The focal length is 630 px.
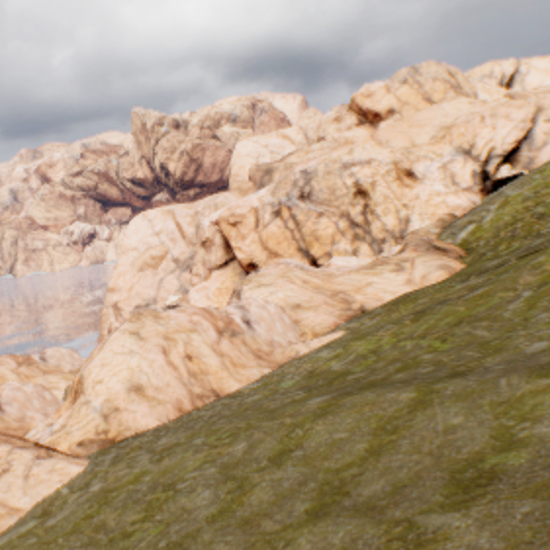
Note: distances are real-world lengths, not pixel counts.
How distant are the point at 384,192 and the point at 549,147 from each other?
55.2ft

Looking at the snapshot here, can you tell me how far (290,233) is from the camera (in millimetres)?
74413

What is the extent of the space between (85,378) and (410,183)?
52.0 metres

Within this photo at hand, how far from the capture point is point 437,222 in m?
70.7

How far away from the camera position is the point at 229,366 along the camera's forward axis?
1423 inches

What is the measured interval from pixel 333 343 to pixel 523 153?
1818 inches

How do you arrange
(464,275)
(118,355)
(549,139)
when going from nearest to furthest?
1. (118,355)
2. (464,275)
3. (549,139)

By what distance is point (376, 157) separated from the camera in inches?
2956

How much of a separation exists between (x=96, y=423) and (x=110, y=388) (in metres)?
2.27

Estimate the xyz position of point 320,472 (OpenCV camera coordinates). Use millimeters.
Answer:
(968, 5022, 16338)

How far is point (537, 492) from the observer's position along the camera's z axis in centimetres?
1124

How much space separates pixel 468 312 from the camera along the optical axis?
31976 mm

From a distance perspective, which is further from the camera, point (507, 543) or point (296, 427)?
point (296, 427)

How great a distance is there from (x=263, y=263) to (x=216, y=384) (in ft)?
139

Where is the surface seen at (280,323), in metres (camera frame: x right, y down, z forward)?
(-0.01, 3.50, 44.58)

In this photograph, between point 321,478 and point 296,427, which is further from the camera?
point 296,427

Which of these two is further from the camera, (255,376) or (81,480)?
(255,376)

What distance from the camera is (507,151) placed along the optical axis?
245 feet

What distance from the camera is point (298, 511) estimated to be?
47.4 feet

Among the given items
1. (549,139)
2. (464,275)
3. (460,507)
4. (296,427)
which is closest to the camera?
(460,507)

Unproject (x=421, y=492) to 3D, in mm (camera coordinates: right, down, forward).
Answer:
(2706, 4303, 13171)

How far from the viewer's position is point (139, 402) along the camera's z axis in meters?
32.0

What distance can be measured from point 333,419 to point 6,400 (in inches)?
1037
